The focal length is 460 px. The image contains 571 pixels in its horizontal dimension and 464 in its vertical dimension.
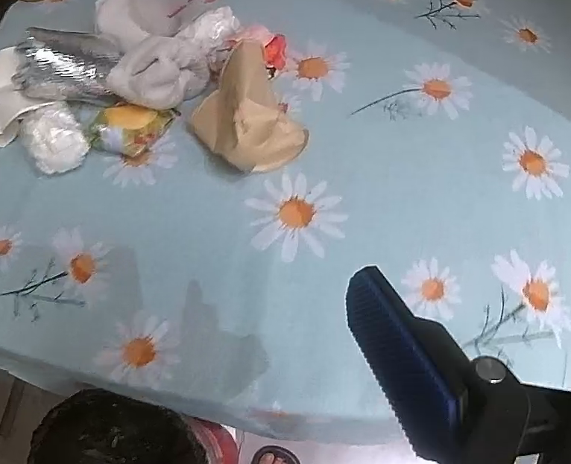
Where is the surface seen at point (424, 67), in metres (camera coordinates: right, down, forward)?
(0.122, -0.129, 0.354)

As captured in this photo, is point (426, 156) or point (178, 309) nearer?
point (178, 309)

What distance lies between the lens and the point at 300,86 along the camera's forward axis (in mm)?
354

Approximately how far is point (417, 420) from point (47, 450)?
2.080ft

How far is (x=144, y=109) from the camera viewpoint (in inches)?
12.97

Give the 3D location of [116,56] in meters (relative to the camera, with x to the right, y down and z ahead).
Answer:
(-0.141, -0.150, 0.350)

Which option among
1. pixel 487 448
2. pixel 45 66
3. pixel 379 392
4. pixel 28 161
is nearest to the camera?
pixel 487 448

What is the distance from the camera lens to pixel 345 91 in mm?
348

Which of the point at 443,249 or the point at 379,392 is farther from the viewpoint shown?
the point at 443,249

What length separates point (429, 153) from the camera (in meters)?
0.32

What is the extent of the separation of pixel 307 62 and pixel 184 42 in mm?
106

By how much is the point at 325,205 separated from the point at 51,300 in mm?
195

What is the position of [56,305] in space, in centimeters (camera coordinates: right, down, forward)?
(-15.0, 5.5, 28.0)

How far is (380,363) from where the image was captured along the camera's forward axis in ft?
0.35

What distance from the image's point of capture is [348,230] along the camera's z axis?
29.4cm

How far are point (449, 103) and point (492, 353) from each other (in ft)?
0.62

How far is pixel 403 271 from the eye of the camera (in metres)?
0.28

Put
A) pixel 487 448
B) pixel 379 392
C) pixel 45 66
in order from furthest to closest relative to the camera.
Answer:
pixel 45 66, pixel 379 392, pixel 487 448

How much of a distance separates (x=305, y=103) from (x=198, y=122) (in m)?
0.09

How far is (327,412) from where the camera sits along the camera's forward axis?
0.25 m

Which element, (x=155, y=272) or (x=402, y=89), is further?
(x=402, y=89)

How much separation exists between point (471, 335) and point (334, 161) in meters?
0.15

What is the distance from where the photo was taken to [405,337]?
0.310 ft
